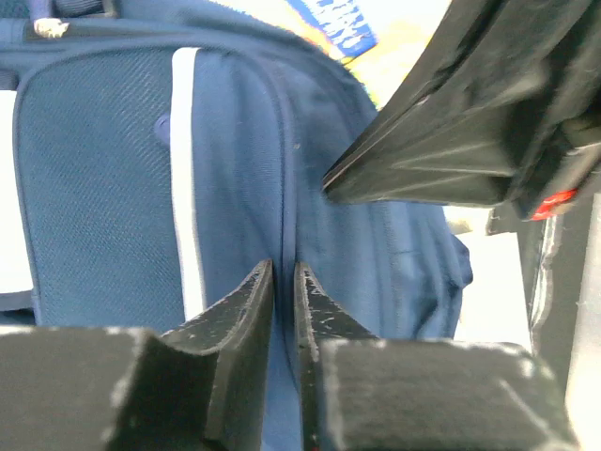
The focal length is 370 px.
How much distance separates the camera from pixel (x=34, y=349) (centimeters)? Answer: Its depth is about 3.3 centimeters.
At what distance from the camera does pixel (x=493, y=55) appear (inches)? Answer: 4.1 inches, roughly.
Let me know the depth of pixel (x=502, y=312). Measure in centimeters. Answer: Approximately 31.6 centimeters.
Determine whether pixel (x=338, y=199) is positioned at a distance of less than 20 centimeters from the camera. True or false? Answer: true
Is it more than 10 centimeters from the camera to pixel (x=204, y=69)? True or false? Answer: true
